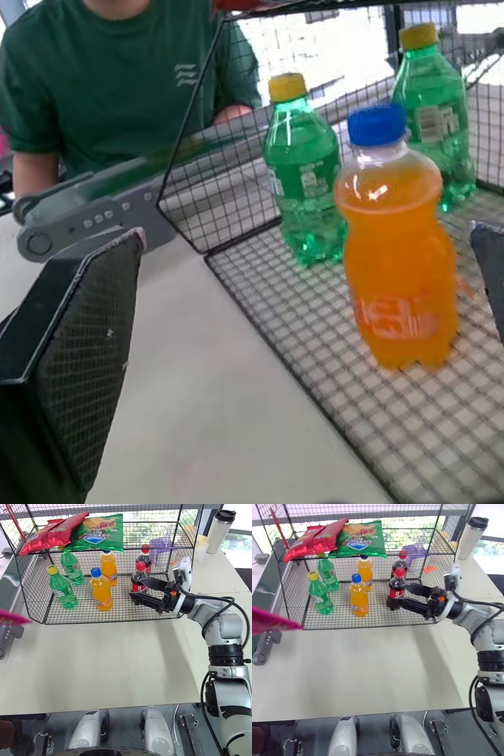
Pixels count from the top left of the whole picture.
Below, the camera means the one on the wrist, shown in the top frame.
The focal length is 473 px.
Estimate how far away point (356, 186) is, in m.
0.25
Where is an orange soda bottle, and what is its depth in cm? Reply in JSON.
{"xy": [403, 245], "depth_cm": 25.7}
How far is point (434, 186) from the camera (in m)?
0.25
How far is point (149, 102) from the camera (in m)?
0.87
